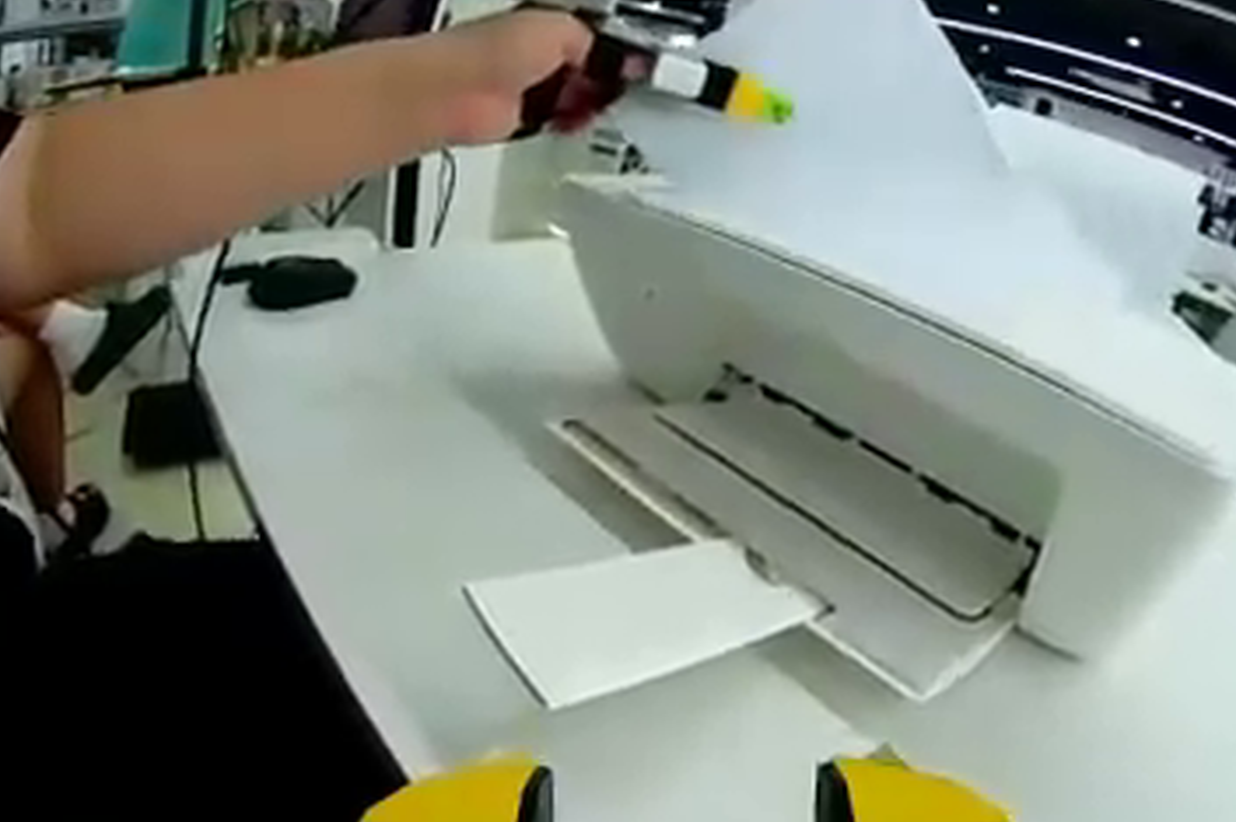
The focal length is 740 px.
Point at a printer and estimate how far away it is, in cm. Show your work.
Location: (1017, 466)
Endpoints: (823, 637), (912, 302)
Size in the image = sqrt((912 - 823)**2 + (637 - 302)**2) = 347 px
True size ~ 14.5 cm
Distance from the camera = focal length * true size / size in the image = 740 * 14.5 / 347 = 30.9 cm
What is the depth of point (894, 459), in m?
0.433
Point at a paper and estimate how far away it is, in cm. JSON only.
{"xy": [589, 631], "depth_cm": 23.6}
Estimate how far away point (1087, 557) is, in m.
0.275
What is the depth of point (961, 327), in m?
0.282
